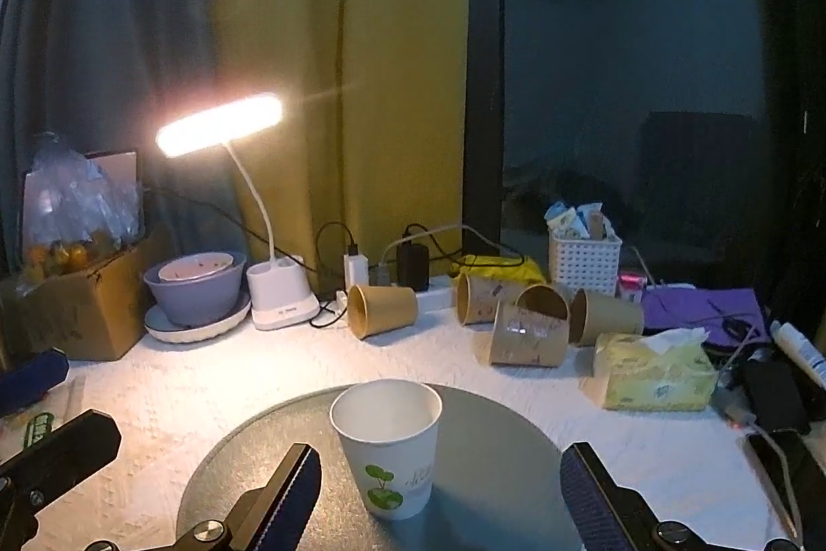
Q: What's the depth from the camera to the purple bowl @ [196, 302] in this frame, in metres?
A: About 0.502 metres
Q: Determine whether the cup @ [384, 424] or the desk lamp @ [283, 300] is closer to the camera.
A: The cup
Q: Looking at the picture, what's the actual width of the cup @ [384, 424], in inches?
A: About 2.3 inches
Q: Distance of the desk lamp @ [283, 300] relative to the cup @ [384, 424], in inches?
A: About 14.8 inches
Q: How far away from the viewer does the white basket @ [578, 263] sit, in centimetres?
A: About 55.8 centimetres
